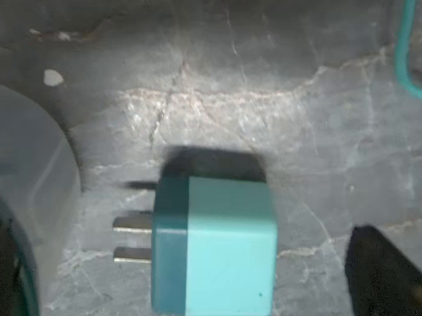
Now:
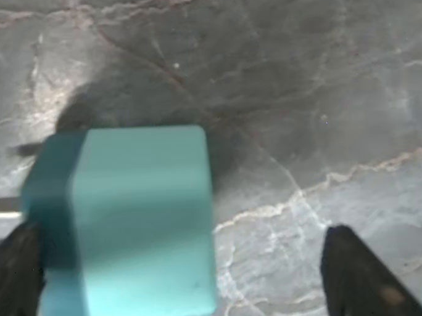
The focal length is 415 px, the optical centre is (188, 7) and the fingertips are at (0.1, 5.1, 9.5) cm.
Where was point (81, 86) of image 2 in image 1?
[185, 145]
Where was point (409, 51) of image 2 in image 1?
[416, 150]
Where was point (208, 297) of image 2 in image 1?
[267, 304]
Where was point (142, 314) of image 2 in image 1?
[221, 311]
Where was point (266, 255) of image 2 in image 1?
[300, 285]
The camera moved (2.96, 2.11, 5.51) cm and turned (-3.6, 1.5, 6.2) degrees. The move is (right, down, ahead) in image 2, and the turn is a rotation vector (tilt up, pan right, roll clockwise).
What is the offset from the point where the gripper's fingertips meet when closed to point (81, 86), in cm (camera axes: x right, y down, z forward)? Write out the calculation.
In image 1: (185, 145)
Lens distortion: small
With the camera's turn undone = (185, 145) rotated by (3.6, -1.5, -6.2) degrees = (188, 117)
Disparity in x = 188 - 81 = 107 px
Pixels from centre = 188 - 188 = 0 px
Depth = (focal length * move right - pixels from centre * move ahead) / disparity = (415 * 2.96 - 0 * 5.51) / 107 = (1228.4 - 0) / 107 = 1228.4 / 107 = 11.5 cm
Right of the camera ≈ -3.0 cm
Down from the camera ≈ 2.0 cm
From the fingertips = (right, down, depth) - fingertips = (-3.0, 2.0, 11.5) - (0.1, 5.1, 9.5) = (-3.1, -3.1, 2.0) cm
Would the fingertips close on that exact spot? no
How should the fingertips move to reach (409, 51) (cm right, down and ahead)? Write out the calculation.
In image 1: (416, 150)
Lens distortion: small, but non-square pixels can throw off triangulation
Estimated depth ≈ 11.5 cm
Right of the camera = (x - centre x) * depth / focal length = (409 - 188) * 11.5 / 415 = 6.1 cm
Down from the camera = (y - centre y) * depth / focal length = (51 - 7) * 11.5 / 415 = 1.2 cm
From the fingertips = (right, down, depth) - fingertips = (6.1, 1.2, 11.5) - (0.1, 5.1, 9.5) = (6.0, -3.9, 2.0) cm
Would the fingertips close on that exact spot? no
